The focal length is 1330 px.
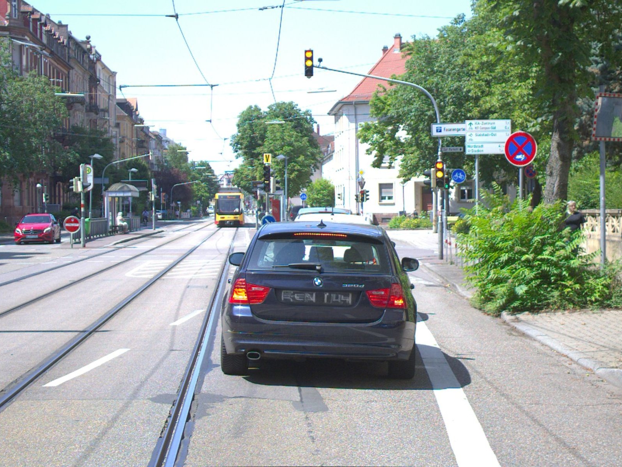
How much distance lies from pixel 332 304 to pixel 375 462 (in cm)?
329

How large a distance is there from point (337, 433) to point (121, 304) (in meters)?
13.0

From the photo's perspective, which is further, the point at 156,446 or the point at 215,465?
the point at 156,446

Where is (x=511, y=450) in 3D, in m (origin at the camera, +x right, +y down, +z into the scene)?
(1.32, 1.42, 8.79)

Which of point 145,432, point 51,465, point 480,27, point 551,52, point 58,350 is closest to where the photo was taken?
point 51,465

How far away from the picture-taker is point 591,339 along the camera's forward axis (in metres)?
16.7

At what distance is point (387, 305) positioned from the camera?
11.3 meters

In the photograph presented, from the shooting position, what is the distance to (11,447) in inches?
342

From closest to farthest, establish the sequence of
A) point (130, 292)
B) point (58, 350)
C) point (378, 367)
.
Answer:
point (378, 367) → point (58, 350) → point (130, 292)

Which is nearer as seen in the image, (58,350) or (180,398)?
(180,398)

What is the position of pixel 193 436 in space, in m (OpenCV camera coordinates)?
(-0.81, 1.38, 9.11)

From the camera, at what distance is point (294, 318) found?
445 inches

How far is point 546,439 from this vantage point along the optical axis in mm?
9367

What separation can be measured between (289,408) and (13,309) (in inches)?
445

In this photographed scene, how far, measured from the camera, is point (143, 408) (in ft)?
34.3

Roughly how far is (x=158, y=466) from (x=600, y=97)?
50.3ft

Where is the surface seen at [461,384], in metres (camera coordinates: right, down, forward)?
(1.38, 1.37, 12.20)

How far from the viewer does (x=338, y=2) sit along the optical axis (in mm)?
44814

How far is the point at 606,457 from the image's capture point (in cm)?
874

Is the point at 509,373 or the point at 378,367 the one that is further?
the point at 509,373

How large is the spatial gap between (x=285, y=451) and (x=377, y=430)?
44.4 inches

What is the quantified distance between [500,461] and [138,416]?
9.71 ft

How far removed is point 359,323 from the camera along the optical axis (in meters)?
11.3
